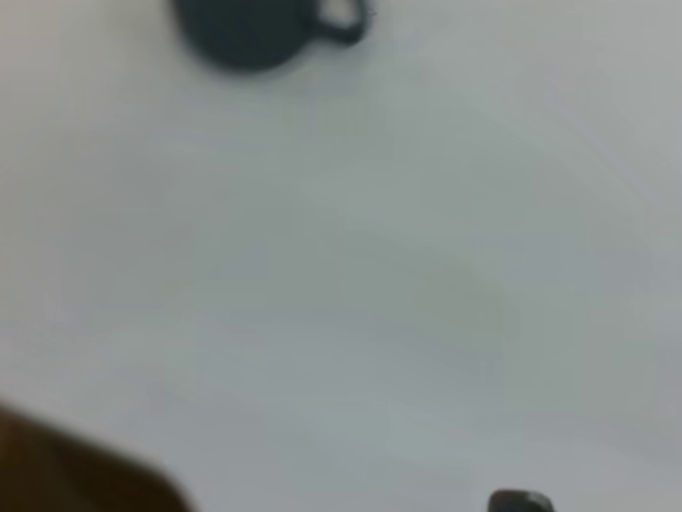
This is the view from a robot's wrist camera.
<question>Work out how far the point at (470,344) is from the camera's viewpoint. Roughly is fine.</question>
<answer>0.52 metres.</answer>
<question>How far is the point at (453,384) from where the picture was taken? Roughly is fine.</question>
<answer>0.51 metres.</answer>
<question>Say the depth of the point at (557,373). Roughly is fine.</question>
<answer>0.51 metres.</answer>
<question>Need depth of the point at (677,203) from the camera. Roughly is fine.</question>
<answer>0.55 metres.</answer>
<question>Give me the range from the camera to the point at (564,196). Roughly is fine.</question>
<answer>0.55 metres.</answer>
<question>In the actual world, the point at (557,373) is how far from the point at (470,344)? Roughly is fine.</question>
<answer>0.05 metres.</answer>
<question>Quick check: how far is the point at (162,288) from the point at (564,196)? Roughly is fine.</question>
<answer>0.23 metres.</answer>
<question>Give the depth of the point at (666,36) relative to the camera. Roughly is fine.</question>
<answer>0.60 metres.</answer>
